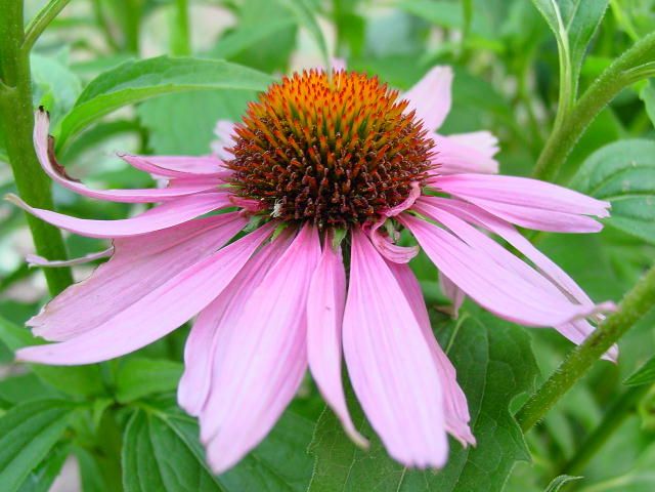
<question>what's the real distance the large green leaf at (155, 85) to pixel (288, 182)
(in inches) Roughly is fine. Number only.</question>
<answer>1</answer>
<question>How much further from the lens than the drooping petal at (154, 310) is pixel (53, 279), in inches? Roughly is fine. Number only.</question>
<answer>1</answer>
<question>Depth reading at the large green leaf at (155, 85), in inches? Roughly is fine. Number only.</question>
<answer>8</answer>
